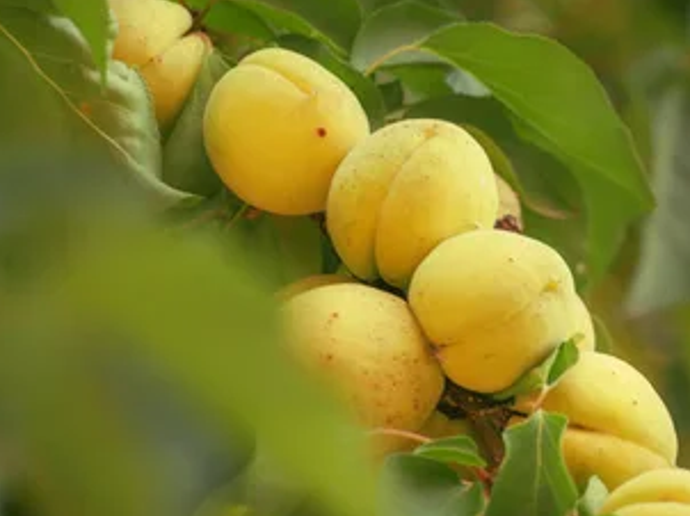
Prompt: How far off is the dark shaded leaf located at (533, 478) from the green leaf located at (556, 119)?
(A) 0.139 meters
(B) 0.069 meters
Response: A

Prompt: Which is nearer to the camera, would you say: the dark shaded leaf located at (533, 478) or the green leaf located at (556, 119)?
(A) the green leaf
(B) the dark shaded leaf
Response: B

